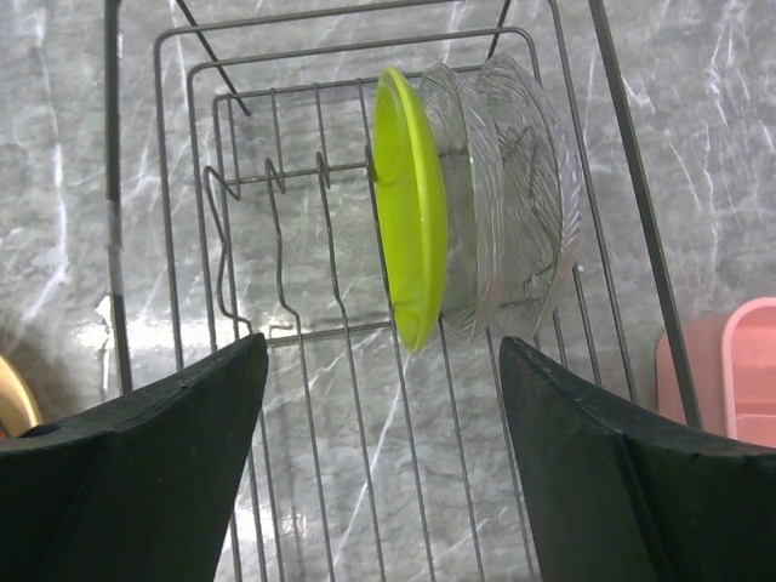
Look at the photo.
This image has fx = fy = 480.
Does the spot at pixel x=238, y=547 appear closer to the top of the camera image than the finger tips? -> no
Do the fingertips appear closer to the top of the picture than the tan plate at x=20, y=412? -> yes
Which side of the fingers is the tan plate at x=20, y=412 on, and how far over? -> left by 9.2 in
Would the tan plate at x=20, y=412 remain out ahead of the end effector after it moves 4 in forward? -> no
